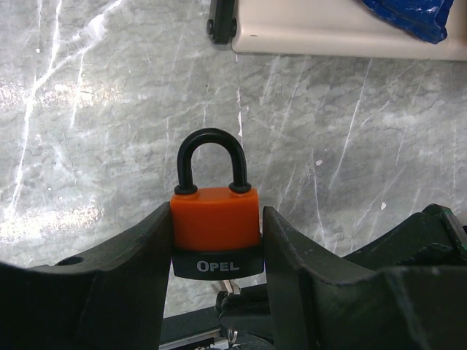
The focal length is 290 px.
Does the width of the orange-and-black padlock fall short of 1 inch? Yes or no? No.
Camera directions only: what left/right, up/down and forward/back move takes the orange-and-black padlock at (x=217, y=247) to the black shackle at (x=209, y=135)? I need it in inches. A rough figure will do. Count left and down and forward as positive. (+0, -2, +0)
